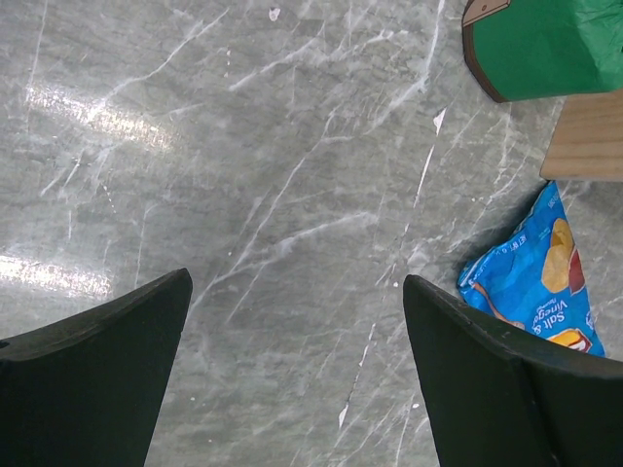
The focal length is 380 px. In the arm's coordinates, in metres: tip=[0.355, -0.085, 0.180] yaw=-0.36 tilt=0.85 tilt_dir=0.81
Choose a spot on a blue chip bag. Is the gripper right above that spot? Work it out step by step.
Blue chip bag: pixel (527, 282)
Going straight down, the gripper lands at: (220, 234)
Gap right in the image: about 0.292 m
Gap up in the image: about -0.054 m
Image right, in the arm's axes = (cos(yaw), sin(yaw)) = (cos(-0.36), sin(-0.36)) = (0.936, -0.352)
Image up, in the arm's axes = (-sin(yaw), cos(yaw)) = (0.352, 0.936)
Move = gap right * image right + gap up * image up = 0.292 * (0.936, -0.352) + (-0.054) * (0.352, 0.936) = (0.254, -0.153) m
Goal = tip + move = (0.355, -0.085) + (0.254, -0.153) = (0.609, -0.238) m
Length of the move = sqrt(0.254^2 + (-0.153)^2) = 0.297 m
Lined up (within 0.02 m)? 0.297 >= 0.02, so no
